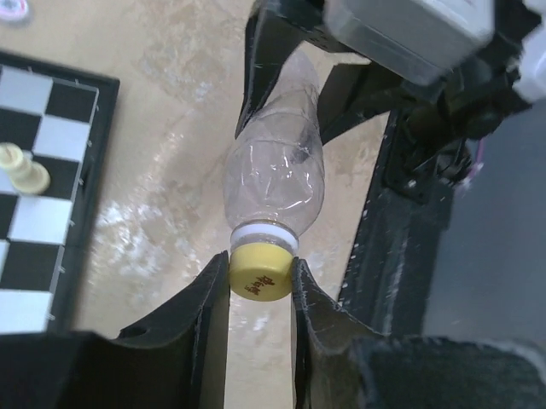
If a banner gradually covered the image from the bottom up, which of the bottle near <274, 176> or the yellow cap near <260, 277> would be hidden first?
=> the yellow cap
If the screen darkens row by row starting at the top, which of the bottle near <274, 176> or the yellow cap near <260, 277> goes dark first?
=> the bottle
